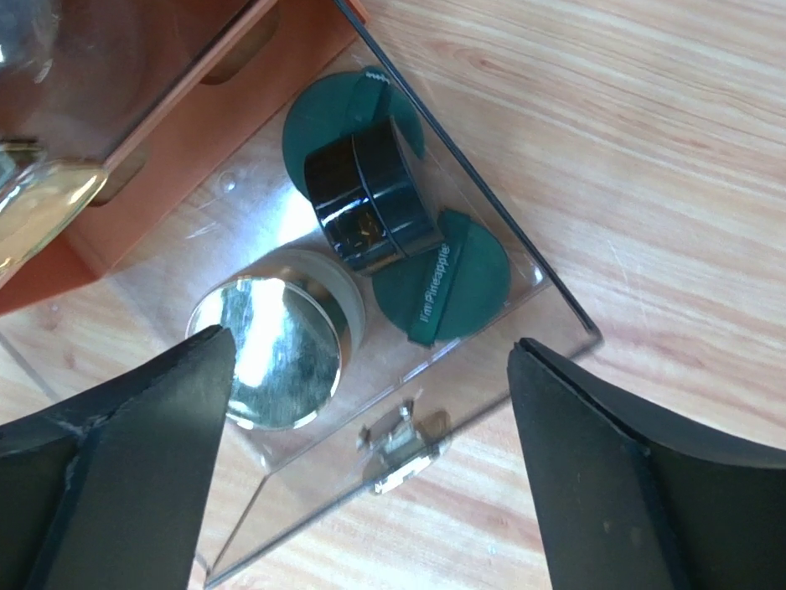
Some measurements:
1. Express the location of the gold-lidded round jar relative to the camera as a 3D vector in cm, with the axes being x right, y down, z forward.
[-3.0, 2.0, 17.1]
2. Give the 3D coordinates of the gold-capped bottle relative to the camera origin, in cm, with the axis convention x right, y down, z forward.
[-7.3, -1.5, 10.7]
